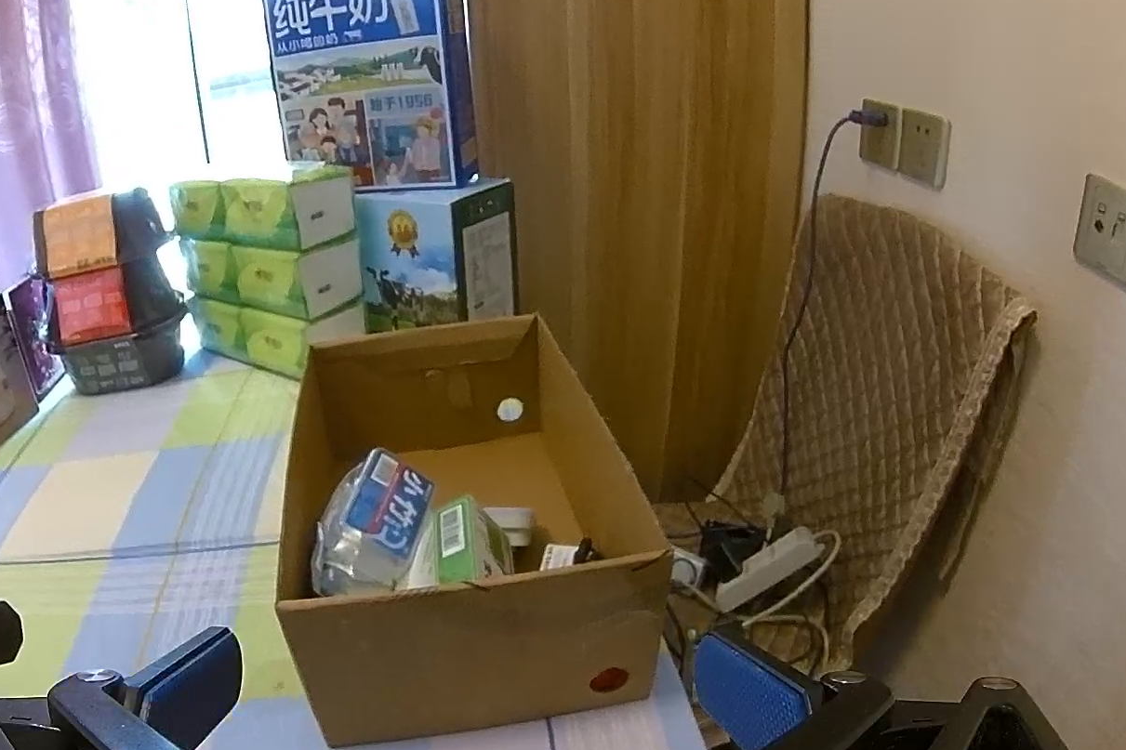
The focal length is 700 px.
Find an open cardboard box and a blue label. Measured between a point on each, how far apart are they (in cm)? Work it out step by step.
Open cardboard box: pixel (470, 661), depth ≈ 38.7 cm
Blue label: pixel (377, 522), depth ≈ 46.3 cm
Difference across the image ≈ 9.7 cm
Depth difference = 46.3 − 38.7 = 7.6 cm
Total distance = √(difference across the image² + depth difference²) = √(9.7² + 7.6²) = 12.3 cm
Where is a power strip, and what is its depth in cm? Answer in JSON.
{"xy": [767, 562], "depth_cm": 86.3}
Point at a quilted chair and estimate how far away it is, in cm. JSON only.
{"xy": [880, 401], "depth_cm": 74.8}
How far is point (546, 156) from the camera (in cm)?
88.0
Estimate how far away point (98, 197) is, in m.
0.729
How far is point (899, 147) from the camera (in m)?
0.695
